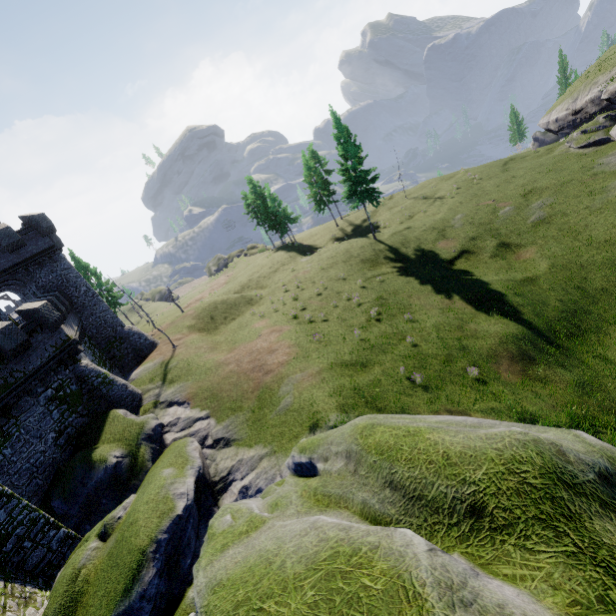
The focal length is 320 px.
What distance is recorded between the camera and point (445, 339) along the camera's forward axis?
846 inches

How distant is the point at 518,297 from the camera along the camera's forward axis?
2337 cm

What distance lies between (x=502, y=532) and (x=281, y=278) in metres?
39.2

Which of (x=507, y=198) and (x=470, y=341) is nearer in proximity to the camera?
(x=470, y=341)

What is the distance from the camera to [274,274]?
143ft

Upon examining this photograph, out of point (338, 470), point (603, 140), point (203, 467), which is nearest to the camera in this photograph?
point (338, 470)

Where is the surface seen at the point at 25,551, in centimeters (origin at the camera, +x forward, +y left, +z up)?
(1393, 1221, -1053)

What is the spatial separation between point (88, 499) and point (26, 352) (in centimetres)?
980

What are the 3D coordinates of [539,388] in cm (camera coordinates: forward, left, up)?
(1749, -1272, -443)

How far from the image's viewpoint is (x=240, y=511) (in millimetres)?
5355

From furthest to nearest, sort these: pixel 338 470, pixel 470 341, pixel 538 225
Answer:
1. pixel 538 225
2. pixel 470 341
3. pixel 338 470

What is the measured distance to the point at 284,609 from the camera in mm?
1682

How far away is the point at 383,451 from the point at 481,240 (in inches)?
1337

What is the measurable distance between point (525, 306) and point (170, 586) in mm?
25702

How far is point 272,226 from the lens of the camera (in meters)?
55.9

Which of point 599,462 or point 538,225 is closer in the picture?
point 599,462

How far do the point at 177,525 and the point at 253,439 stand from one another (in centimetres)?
554

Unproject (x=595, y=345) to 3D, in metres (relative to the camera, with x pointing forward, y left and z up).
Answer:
(19.67, -17.78, -2.34)

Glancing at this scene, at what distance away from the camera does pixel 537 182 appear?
111 ft

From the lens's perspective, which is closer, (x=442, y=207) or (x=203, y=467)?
(x=203, y=467)

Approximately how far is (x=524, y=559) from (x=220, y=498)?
18.2 metres

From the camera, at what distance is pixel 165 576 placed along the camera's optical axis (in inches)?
455

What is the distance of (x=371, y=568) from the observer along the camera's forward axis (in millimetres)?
1651
